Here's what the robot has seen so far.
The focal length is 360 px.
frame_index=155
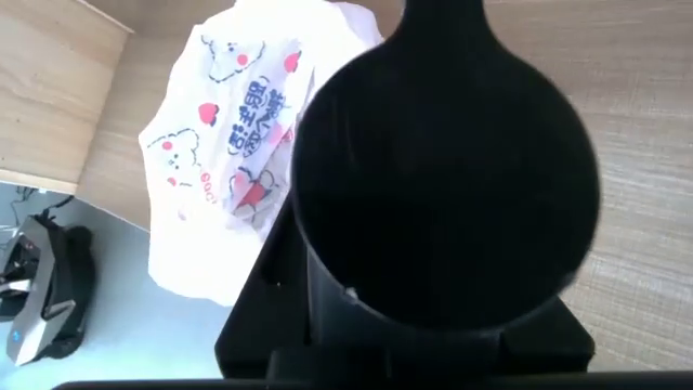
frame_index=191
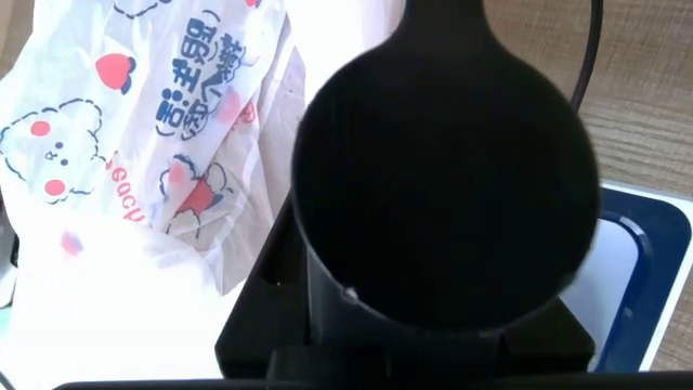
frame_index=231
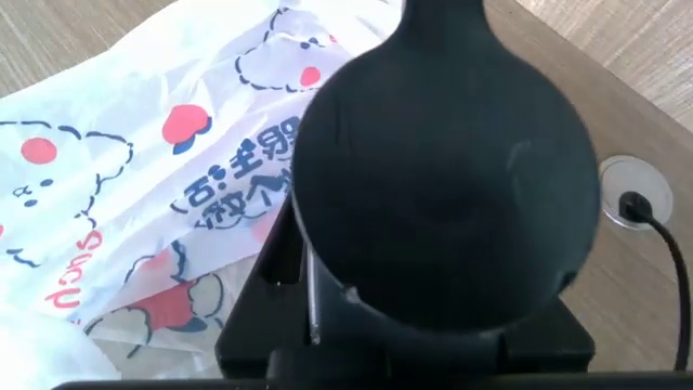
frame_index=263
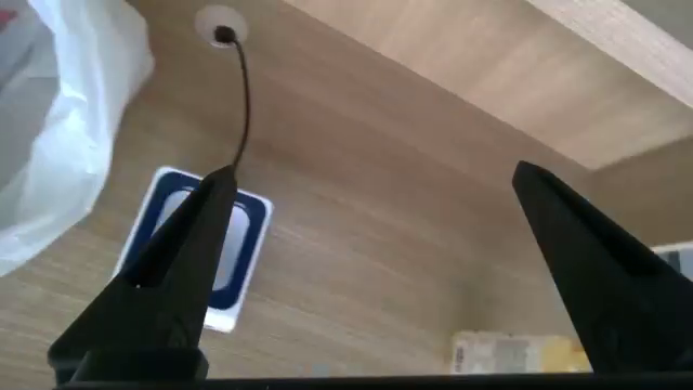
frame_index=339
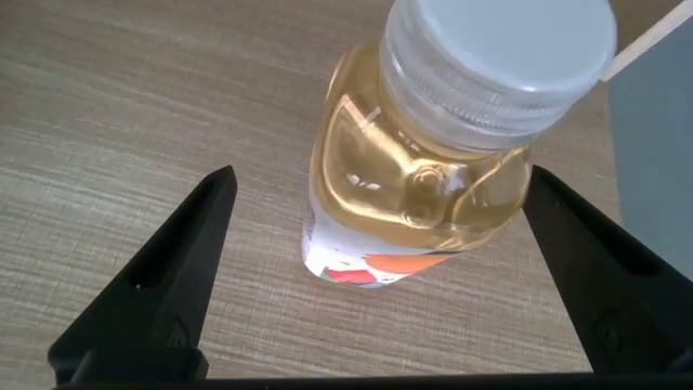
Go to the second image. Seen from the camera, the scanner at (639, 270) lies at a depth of 12.2 cm.
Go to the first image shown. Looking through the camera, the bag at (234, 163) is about 46.1 cm away.
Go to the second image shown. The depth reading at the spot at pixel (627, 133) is 17.9 cm.
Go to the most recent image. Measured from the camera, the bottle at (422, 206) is 9.0 cm away.
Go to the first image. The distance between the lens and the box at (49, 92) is 59.5 cm.
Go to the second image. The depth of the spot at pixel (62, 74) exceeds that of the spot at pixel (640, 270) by 11.9 cm.
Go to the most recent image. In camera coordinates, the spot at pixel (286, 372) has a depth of 19.1 cm.
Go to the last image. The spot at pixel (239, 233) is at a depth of 21.3 cm.
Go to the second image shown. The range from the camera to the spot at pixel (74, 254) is 24.5 cm.
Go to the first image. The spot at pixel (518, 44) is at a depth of 34.6 cm.
